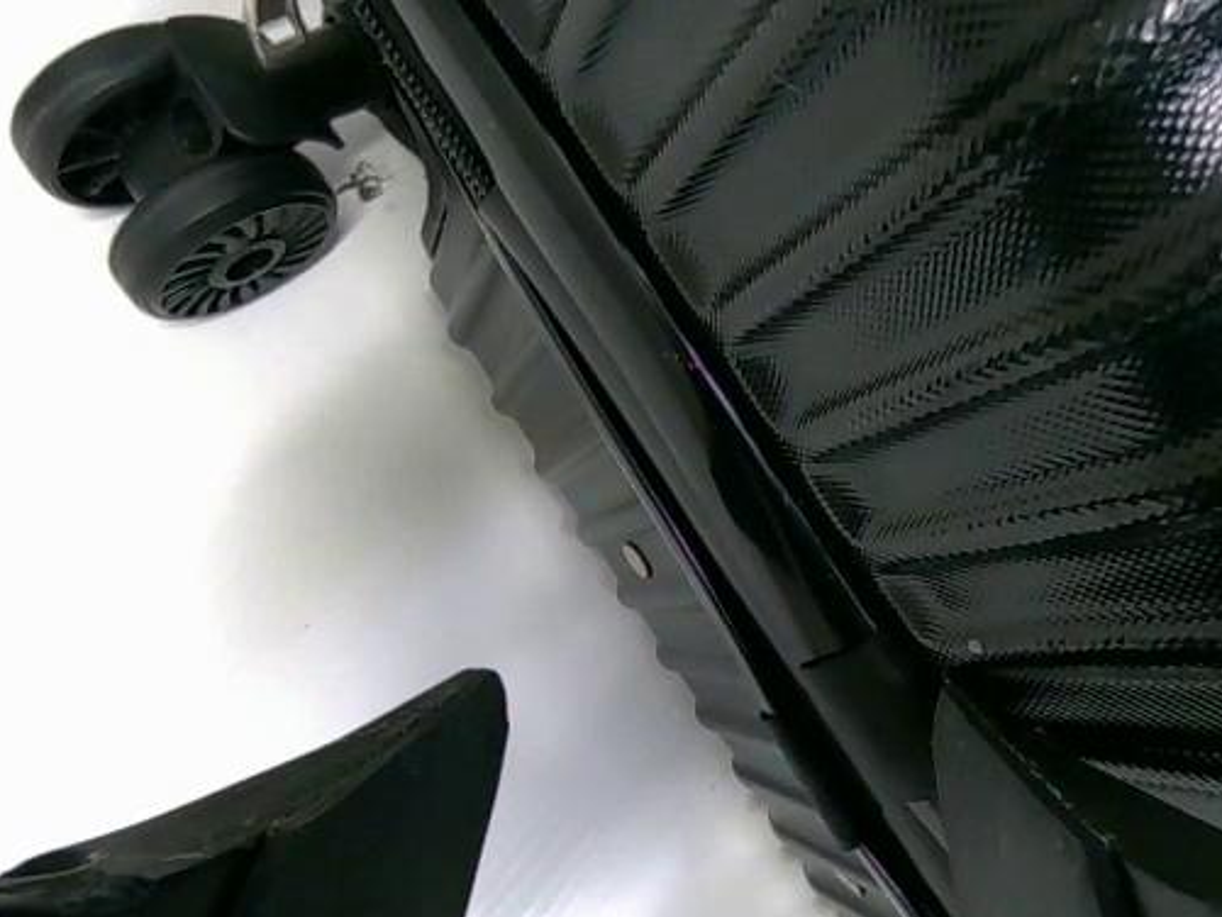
- the small wheel @ [247, 220] width (real) (inches): 1.9
- depth at the small wheel @ [247, 220] (inches): 8.3
